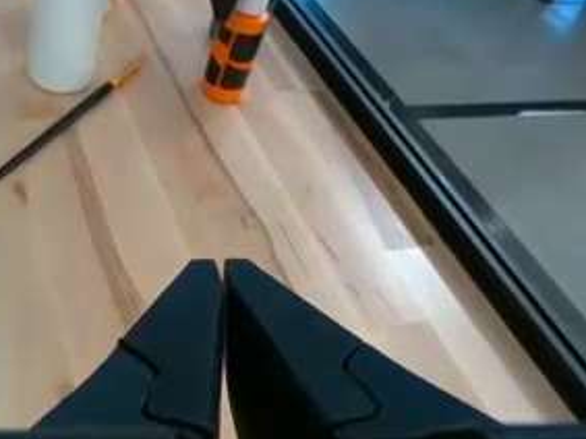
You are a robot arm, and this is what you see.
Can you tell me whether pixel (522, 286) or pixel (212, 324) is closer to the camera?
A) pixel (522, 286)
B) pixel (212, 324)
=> B
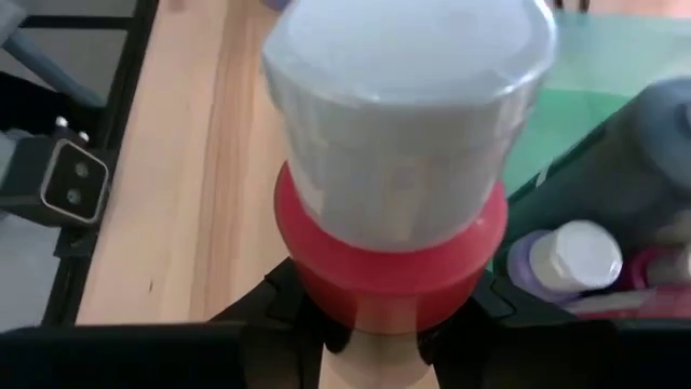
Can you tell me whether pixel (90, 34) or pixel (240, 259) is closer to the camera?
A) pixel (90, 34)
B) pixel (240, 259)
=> B
